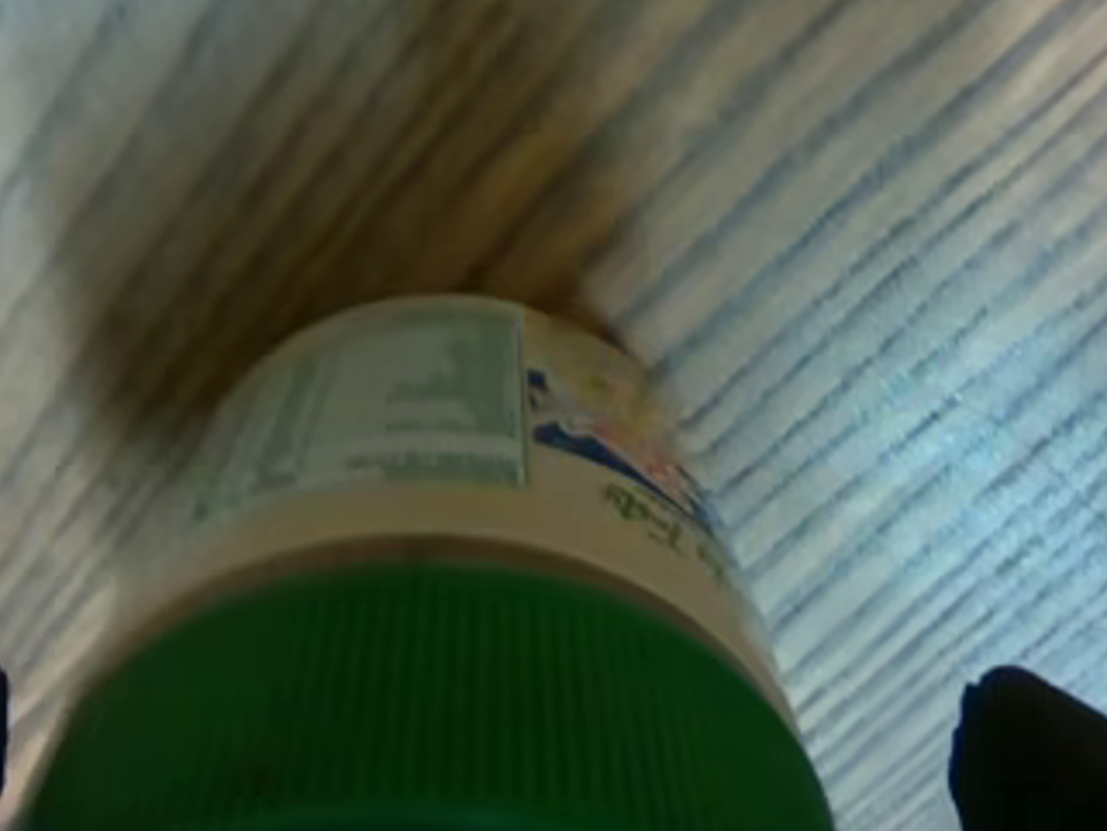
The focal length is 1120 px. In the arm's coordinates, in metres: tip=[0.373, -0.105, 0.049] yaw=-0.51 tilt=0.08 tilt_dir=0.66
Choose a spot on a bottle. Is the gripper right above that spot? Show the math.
Bottle: at (425, 439)
Spot straight below the gripper: (476, 429)
Gap right in the picture ≈ -0.005 m
Gap up in the picture ≈ 0.020 m
Picture right, in the arm's axes = (cos(yaw), sin(yaw)) = (cos(-0.51), sin(-0.51)) = (0.873, -0.488)
Picture up, in the arm's axes = (-sin(yaw), cos(yaw)) = (0.488, 0.873)
Move = gap right × picture right + gap up × picture up = -0.005 × (0.873, -0.488) + 0.020 × (0.488, 0.873) = (0.005, 0.020) m
Target = tip + move = (0.373, -0.105) + (0.005, 0.020) = (0.378, -0.085) m
Length of the move = √(0.005² + 0.020²) = 0.021 m
Lined up (within 0.02 m)? 0.021 ≥ 0.02, so no
